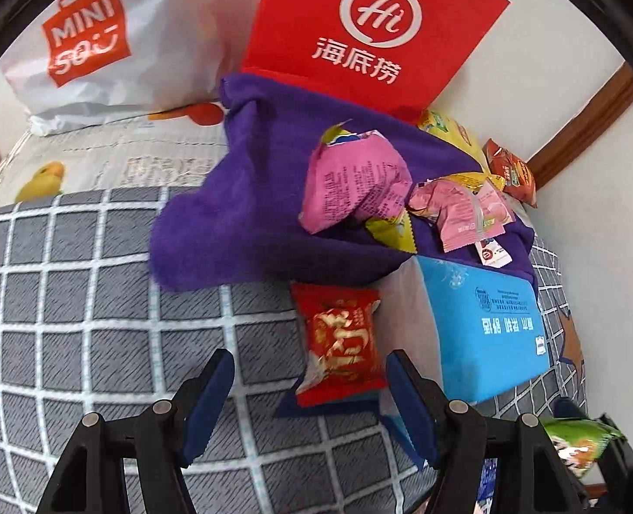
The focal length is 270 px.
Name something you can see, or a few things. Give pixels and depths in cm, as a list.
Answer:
- red snack packet [341,343]: 13.3 cm
- blue tissue pack [489,330]: 12.9 cm
- purple towel [250,200]: 14.1 cm

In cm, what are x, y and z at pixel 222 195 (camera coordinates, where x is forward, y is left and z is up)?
(14.4, 5.3, 3.6)

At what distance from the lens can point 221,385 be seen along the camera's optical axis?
0.297 feet

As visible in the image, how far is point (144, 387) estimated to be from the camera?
0.104 m

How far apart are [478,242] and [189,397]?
10.65 inches

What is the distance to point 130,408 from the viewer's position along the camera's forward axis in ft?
0.310

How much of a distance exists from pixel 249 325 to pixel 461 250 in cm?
20.2

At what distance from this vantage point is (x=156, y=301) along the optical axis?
5.01 inches

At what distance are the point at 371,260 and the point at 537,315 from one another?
159 mm

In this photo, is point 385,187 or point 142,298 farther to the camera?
point 385,187

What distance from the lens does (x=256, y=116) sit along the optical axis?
0.655 feet

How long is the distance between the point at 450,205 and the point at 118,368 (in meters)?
0.260

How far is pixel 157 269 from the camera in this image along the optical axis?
0.127 metres

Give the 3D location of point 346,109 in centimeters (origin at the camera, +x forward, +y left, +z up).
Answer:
(27.0, -3.4, 16.8)

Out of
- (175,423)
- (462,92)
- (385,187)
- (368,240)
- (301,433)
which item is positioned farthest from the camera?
(462,92)

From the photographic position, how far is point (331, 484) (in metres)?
0.108

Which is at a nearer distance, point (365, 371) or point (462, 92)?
point (365, 371)

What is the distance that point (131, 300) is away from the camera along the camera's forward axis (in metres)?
0.120
